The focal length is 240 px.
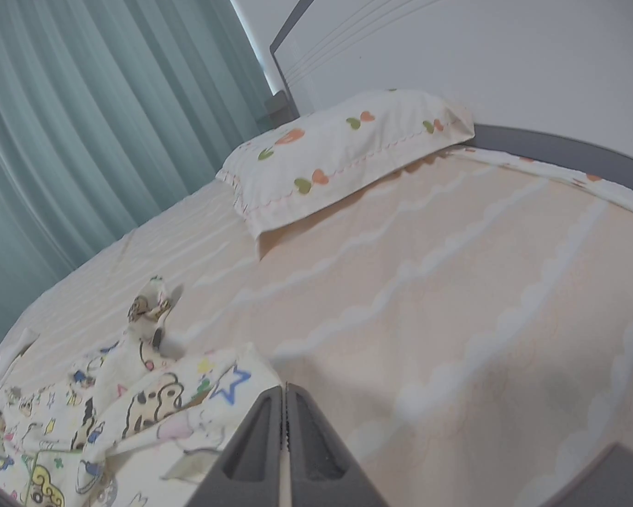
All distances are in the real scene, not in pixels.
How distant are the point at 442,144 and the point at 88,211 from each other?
1687 mm

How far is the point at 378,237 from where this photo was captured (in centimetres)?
23.6

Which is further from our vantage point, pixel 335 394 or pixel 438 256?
pixel 438 256

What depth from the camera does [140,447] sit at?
0.08m

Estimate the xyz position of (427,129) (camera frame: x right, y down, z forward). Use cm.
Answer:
(17.8, -19.1, 34.0)

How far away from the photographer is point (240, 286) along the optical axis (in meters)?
0.24

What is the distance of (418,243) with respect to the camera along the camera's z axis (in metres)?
0.21

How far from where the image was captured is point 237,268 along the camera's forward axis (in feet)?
0.89

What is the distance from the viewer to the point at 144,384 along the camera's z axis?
112mm

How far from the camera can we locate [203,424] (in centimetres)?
9.1

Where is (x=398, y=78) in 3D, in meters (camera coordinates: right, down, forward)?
(0.188, -0.374, 0.445)

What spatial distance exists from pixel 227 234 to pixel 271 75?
115.6 centimetres

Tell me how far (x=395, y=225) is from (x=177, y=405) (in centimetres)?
23.8

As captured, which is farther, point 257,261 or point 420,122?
point 420,122

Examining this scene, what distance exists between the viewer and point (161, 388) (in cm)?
10.9

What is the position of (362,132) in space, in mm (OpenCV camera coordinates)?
(68, -171, 320)

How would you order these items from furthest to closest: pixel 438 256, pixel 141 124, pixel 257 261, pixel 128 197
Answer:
1. pixel 128 197
2. pixel 141 124
3. pixel 257 261
4. pixel 438 256

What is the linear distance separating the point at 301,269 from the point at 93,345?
32.6 centimetres

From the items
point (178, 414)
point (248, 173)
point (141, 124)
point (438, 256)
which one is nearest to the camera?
point (178, 414)

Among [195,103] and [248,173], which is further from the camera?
[195,103]

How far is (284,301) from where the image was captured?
0.670ft

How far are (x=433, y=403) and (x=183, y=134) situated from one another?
4.926ft

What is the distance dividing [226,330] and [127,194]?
4.663ft
